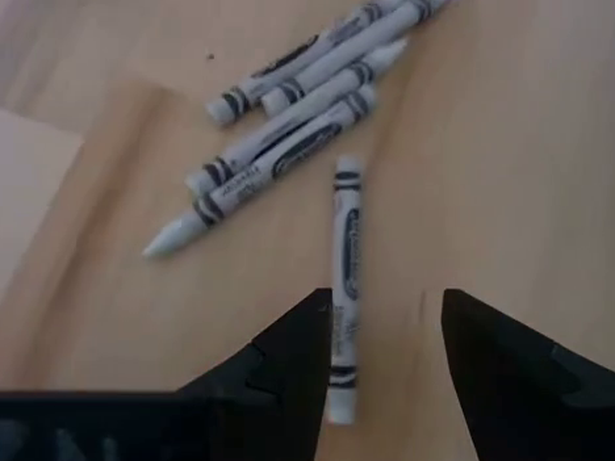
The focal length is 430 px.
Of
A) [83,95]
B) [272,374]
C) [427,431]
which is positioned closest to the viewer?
[272,374]

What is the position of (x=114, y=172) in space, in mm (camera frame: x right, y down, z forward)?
(-62, -19, 145)

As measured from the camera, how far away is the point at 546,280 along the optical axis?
0.135 meters

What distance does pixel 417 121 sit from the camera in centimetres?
14.9

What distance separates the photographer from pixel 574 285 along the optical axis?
0.135 meters

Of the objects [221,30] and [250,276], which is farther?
[221,30]

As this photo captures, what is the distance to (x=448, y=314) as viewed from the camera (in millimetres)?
97

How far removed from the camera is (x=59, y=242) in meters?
0.140

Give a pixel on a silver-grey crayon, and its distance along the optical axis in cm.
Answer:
[346,285], 13.4 cm

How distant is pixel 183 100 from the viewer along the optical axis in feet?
0.498

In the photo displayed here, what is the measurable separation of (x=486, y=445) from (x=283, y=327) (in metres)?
0.045

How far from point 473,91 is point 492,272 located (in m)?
0.067

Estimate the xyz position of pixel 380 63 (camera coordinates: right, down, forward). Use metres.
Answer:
(0.026, -0.059, 0.148)

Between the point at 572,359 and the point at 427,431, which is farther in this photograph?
the point at 427,431

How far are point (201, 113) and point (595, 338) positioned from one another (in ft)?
0.501

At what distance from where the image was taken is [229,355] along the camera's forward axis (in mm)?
131

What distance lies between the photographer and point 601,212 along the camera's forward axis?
0.141 meters

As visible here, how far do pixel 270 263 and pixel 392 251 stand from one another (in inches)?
1.56
